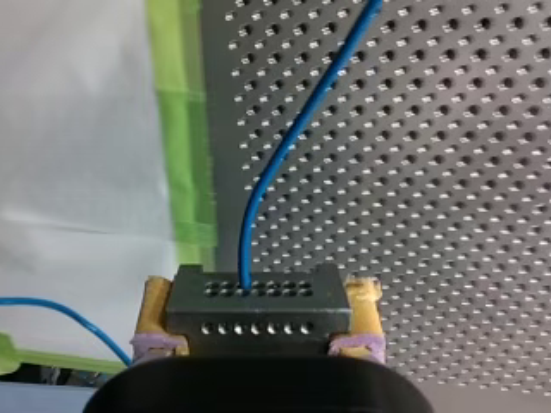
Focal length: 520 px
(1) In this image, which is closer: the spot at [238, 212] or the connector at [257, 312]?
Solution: connector at [257, 312]
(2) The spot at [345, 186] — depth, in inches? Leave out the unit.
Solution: 17.0
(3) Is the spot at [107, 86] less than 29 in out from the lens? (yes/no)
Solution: yes
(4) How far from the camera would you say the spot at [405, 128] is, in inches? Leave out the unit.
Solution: 15.7
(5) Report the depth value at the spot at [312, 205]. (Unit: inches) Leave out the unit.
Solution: 17.6
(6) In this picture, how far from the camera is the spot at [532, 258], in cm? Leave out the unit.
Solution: 43.9
